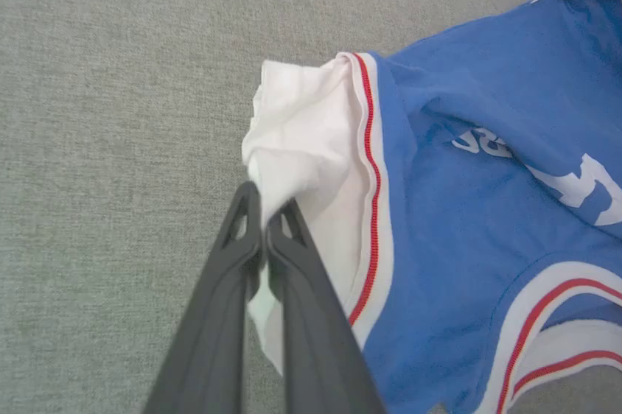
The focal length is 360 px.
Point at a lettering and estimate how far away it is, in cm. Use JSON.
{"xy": [588, 186], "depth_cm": 22.3}
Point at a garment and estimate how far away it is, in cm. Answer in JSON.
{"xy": [507, 126], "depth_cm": 20.1}
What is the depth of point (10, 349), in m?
0.12
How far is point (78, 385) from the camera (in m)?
0.13
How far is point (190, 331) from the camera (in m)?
0.06
